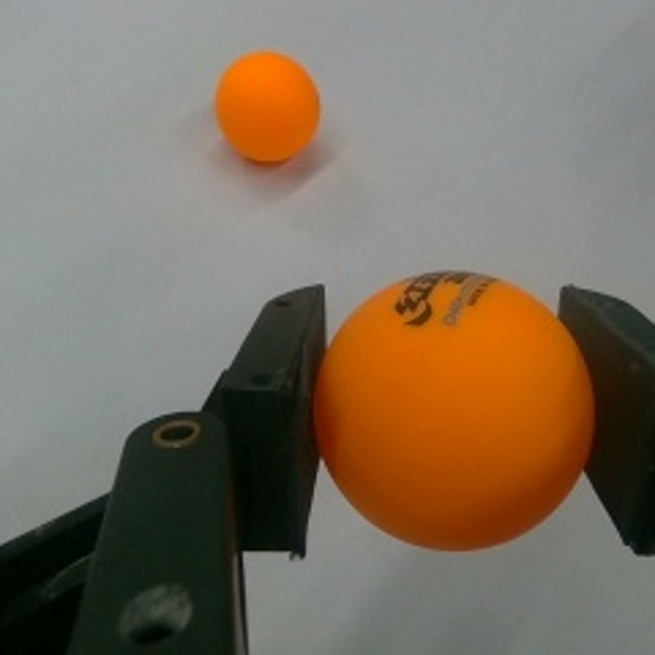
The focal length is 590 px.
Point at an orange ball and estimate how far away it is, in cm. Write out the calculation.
Location: (457, 402)
Edges: (354, 311), (553, 509)
Apparent size = sqrt((553 - 354)**2 + (509 - 311)**2) = 281 px
Real size ~ 4.0 cm
Depth = focal length * real size / apparent size = 590 * 4.0 / 281 = 8.4 cm
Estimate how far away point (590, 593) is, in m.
0.173
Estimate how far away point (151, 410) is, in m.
0.185
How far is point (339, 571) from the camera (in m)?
0.168
